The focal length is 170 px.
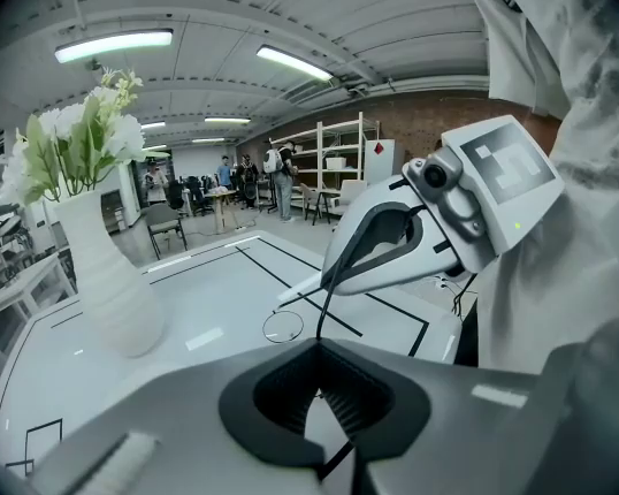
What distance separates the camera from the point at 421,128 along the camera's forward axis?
233.4 cm

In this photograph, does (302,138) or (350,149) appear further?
(302,138)

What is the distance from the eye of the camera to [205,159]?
5152 millimetres

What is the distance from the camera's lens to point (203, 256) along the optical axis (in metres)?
0.421

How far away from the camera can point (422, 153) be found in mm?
2483

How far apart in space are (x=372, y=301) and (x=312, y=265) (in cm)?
15.0

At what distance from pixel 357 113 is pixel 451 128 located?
1932 mm

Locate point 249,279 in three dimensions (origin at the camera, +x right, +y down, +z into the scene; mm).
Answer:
(-118, 61, 324)

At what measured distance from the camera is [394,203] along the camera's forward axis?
13.0 cm

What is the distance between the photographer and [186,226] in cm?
369.1

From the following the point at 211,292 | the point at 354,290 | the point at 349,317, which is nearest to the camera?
the point at 354,290

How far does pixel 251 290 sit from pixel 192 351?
138mm

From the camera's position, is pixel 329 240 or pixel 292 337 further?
pixel 329 240

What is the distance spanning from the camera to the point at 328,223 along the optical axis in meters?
3.453

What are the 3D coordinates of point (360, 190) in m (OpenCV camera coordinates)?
(0.873, -0.986, 2.822)

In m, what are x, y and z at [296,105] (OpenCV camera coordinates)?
(-0.339, -3.411, 3.487)

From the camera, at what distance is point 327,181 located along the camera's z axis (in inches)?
159.64

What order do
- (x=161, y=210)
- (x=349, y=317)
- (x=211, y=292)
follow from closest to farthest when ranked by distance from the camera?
(x=349, y=317)
(x=211, y=292)
(x=161, y=210)

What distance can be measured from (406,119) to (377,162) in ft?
3.668

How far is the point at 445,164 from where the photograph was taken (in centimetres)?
9.2

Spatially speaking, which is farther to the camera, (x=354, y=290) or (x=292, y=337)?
(x=292, y=337)

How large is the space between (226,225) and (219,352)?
150.05 inches

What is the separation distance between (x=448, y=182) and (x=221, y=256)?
1.506 feet
